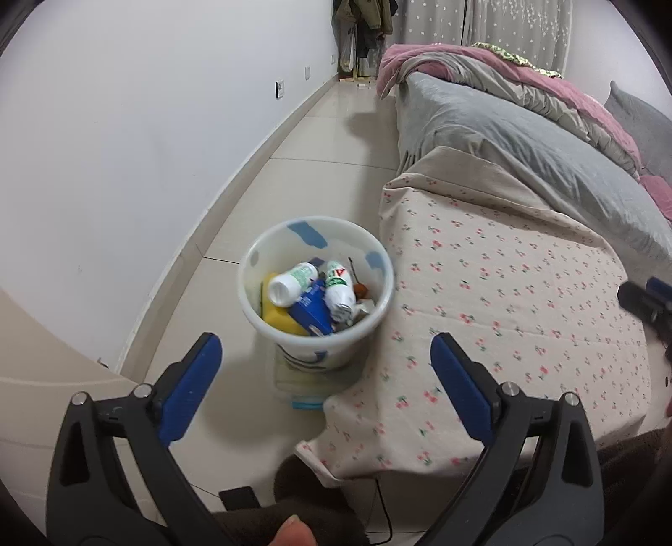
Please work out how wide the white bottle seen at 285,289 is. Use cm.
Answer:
3.2cm
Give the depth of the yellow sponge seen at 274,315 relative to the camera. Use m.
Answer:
0.294m
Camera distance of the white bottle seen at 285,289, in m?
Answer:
0.286m
